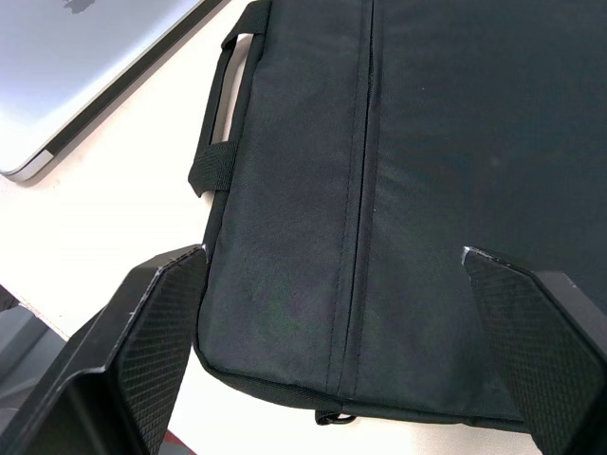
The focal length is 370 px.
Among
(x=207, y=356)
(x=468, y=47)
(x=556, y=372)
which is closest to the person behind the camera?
(x=556, y=372)

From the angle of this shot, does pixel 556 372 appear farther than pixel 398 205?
No

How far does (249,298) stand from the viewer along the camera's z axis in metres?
0.196

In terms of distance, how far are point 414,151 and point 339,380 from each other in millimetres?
136

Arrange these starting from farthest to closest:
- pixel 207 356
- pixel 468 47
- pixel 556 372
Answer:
pixel 468 47, pixel 207 356, pixel 556 372

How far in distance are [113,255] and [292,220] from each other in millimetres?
110

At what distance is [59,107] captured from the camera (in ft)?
0.871

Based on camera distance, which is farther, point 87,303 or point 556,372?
point 87,303

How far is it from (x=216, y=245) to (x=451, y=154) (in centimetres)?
14.6

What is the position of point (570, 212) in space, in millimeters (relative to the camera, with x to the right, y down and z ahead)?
(141, -8, 193)

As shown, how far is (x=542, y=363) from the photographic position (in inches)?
2.84

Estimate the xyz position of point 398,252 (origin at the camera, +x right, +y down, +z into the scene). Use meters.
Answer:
(0.051, 0.014, 0.198)

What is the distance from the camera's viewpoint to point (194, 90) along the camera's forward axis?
0.274 metres

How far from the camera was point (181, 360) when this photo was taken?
85 millimetres

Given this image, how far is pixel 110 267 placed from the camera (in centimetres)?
21.9

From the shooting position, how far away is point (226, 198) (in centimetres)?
22.4

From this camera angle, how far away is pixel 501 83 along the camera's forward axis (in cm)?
23.3

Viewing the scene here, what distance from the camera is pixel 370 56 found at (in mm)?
253

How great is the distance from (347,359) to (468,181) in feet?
0.384

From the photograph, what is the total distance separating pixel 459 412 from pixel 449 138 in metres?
0.147

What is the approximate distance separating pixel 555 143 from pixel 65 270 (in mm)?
296

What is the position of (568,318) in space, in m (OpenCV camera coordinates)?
(0.047, 0.016, 0.065)
